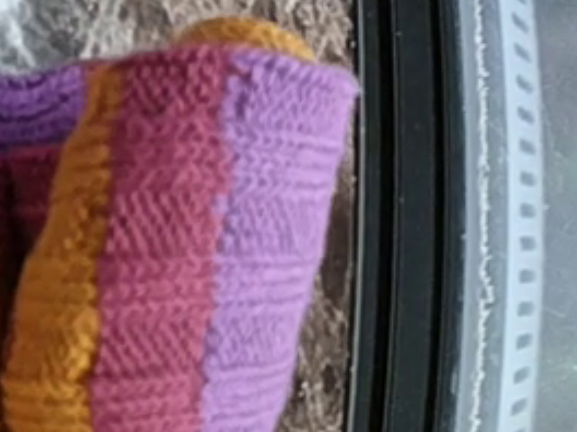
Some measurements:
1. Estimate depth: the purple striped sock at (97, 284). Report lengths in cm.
Roughly 7 cm.
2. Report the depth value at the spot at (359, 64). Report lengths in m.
Roughly 0.17 m.
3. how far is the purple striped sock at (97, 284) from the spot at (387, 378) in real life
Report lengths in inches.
Roughly 5 in.
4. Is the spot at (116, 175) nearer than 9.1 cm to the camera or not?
Yes.
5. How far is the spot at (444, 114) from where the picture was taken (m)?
Roughly 0.21 m.
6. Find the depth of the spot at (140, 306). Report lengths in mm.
Roughly 67 mm.
